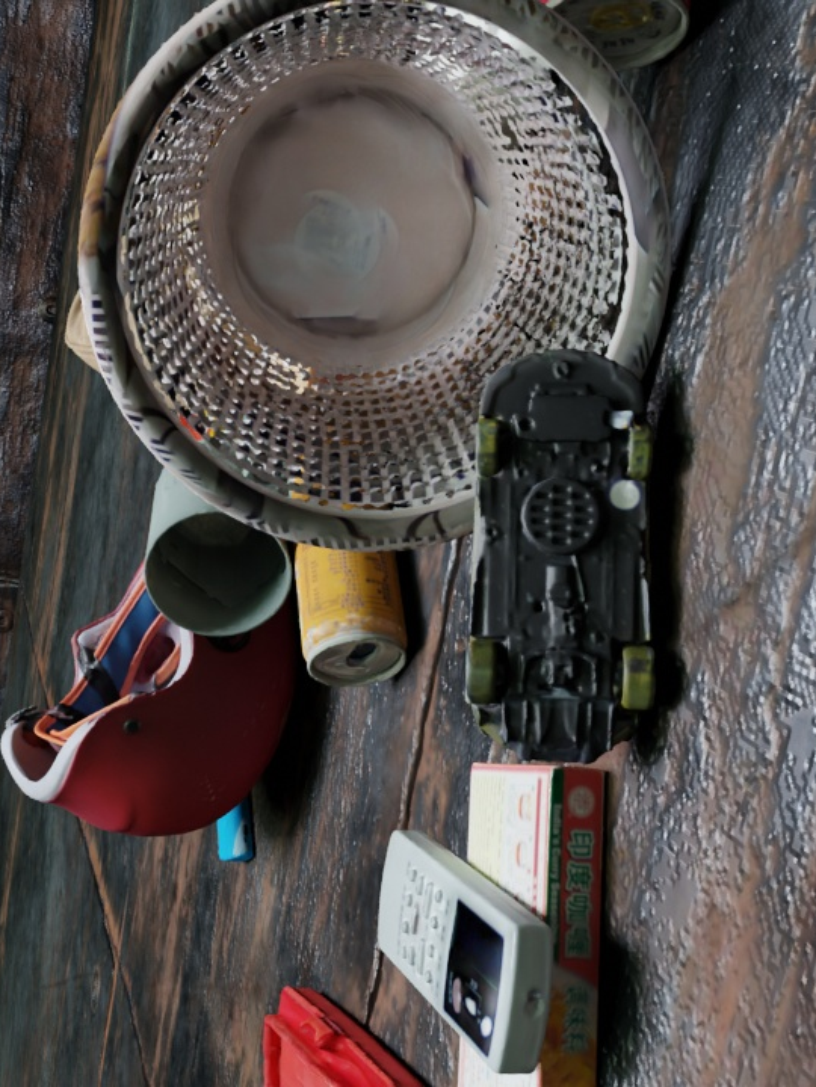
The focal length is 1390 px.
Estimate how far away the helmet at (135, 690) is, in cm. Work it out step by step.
Edge pixels: (7, 719), (286, 717)
Actual span across the line of sight ≈ 19.1 cm
Apparent span = √((286 − 7)² + (719 − 717)²) = 279 px
Distance = focal length × actual span / apparent span = 1390 × 19.1 / 279 = 95.2 cm
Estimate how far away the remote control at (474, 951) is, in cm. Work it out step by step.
Edge pixels: (385, 857), (545, 1028)
Actual span across the line of sight ≈ 9.7 cm
Apparent span = √((545 − 385)² + (1028 − 857)²) = 234 px
Distance = focal length × actual span / apparent span = 1390 × 9.7 / 234 = 57.6 cm
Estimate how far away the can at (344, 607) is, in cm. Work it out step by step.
Edge pixels: (347, 550), (347, 686)
Actual span across the line of sight ≈ 7.8 cm
Apparent span = 686 − 550 = 136 px
Distance = focal length × actual span / apparent span = 1390 × 7.8 / 136 = 79.7 cm
